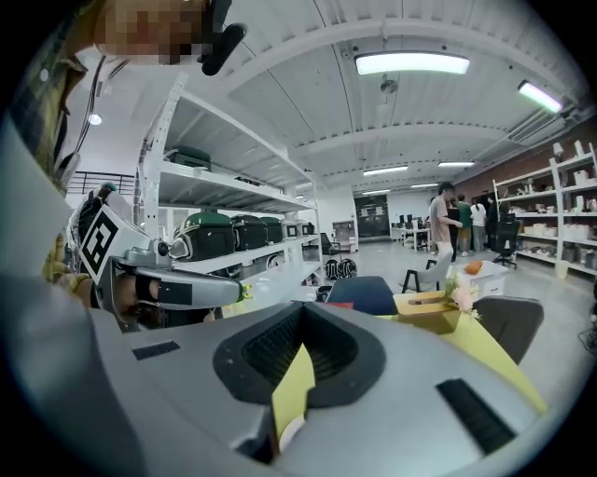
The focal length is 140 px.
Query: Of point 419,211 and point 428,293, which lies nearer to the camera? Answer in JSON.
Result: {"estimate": "point 428,293"}
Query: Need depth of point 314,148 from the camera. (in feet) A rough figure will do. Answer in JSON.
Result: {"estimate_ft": 9}
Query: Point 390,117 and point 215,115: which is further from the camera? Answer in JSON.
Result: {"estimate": "point 390,117"}
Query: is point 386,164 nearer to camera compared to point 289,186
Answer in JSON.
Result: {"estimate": false}
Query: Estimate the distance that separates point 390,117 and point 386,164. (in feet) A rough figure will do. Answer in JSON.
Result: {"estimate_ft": 7}
